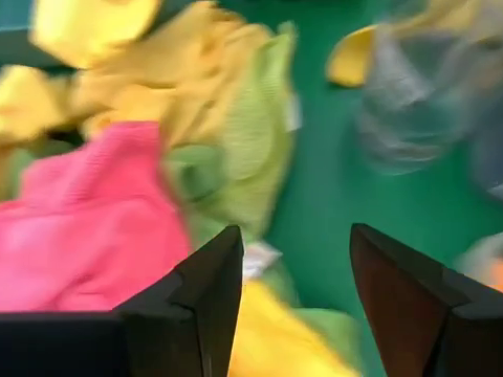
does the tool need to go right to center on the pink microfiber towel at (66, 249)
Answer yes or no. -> no
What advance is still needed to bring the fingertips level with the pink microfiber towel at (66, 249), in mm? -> 72 mm
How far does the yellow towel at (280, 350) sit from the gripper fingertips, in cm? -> 14.7 cm
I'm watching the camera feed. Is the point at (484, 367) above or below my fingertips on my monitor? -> below
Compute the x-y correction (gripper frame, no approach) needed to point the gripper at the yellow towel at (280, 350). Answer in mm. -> right by 2 mm, then down by 125 mm
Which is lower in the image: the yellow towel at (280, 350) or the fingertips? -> the yellow towel at (280, 350)
